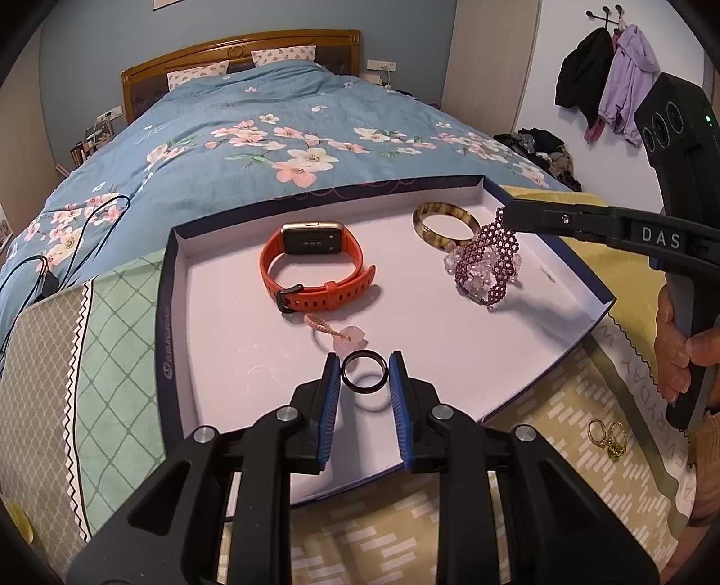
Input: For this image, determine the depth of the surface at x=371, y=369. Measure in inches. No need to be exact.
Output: ~6 inches
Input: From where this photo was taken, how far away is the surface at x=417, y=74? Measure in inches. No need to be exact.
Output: ~73 inches
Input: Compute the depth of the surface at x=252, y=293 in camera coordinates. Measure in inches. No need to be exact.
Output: ~7 inches
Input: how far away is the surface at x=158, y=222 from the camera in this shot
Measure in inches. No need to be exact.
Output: ~12 inches
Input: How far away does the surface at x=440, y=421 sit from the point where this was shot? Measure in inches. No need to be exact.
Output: ~3 inches
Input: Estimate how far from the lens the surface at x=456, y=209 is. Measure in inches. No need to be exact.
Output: ~10 inches
